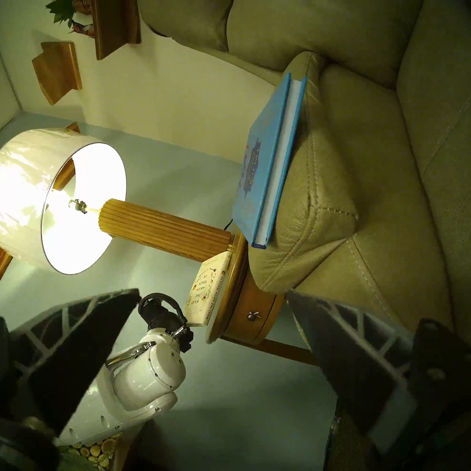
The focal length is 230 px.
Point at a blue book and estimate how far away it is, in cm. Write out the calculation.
Position in the image: (266, 164)
Endpoints: (248, 242), (286, 73)
Span in the image = sqrt((286 - 248)^2 + (242 - 73)^2) = 173 px
True span: about 15.9 cm
Depth = focal length * true span / span in the image = 230 * 15.9 / 173 = 21.1 cm
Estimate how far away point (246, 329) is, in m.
0.528
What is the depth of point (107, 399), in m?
0.291
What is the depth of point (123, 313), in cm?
10.0
